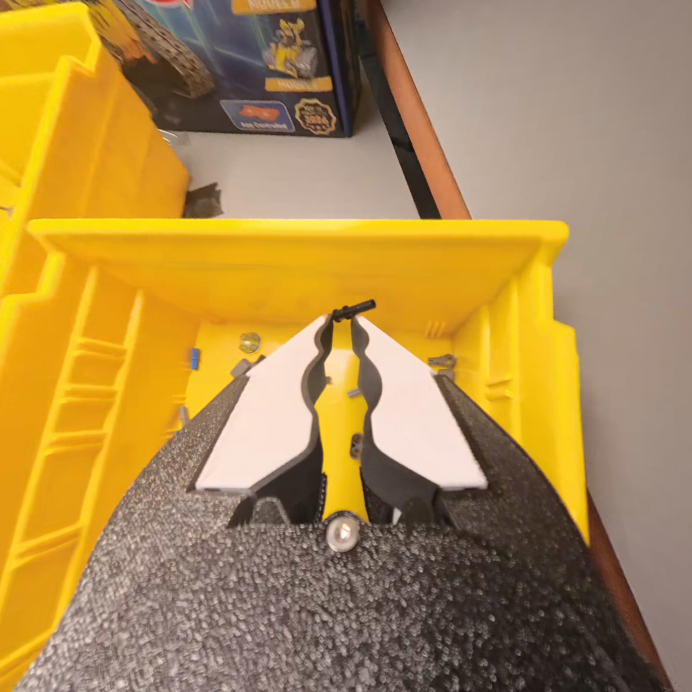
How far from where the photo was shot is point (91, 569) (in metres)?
0.050

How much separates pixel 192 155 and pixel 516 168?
0.851 ft

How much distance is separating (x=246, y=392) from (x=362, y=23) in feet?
0.973

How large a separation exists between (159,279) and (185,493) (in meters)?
0.137

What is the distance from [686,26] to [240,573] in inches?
11.35

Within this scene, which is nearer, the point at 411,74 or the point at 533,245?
the point at 533,245

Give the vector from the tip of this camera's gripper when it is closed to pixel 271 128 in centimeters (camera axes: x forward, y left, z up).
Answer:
(8.6, 6.1, 16.4)

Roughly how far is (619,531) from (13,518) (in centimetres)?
24.5

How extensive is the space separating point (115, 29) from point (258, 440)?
278mm

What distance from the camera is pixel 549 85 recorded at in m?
0.148

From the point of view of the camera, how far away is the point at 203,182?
0.812ft

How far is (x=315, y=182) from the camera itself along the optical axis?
0.759 feet

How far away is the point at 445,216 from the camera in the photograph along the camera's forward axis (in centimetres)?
16.8

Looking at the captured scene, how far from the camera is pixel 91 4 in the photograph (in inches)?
6.73

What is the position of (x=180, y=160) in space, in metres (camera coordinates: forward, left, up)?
(0.256, 0.146, 0.164)

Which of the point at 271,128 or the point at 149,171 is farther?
the point at 271,128

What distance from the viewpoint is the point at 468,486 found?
0.208 feet

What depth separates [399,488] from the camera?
69mm

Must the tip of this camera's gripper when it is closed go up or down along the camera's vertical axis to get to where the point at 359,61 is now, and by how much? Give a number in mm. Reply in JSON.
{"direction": "up", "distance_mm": 201}

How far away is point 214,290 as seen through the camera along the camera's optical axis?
0.538 ft

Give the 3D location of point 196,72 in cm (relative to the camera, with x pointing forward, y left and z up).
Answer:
(20.1, 10.3, 19.0)

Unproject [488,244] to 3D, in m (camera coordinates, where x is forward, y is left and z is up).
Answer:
(0.100, -0.049, 0.035)

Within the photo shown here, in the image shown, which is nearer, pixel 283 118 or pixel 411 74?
pixel 411 74

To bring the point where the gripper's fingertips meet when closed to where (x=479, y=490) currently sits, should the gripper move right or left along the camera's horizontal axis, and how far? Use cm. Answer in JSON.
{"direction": "right", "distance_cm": 2.9}

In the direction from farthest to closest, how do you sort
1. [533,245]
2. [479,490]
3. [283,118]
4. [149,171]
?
[283,118]
[149,171]
[533,245]
[479,490]

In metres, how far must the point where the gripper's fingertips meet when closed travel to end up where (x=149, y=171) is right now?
0.182

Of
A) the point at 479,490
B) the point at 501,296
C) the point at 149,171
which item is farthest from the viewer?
the point at 149,171
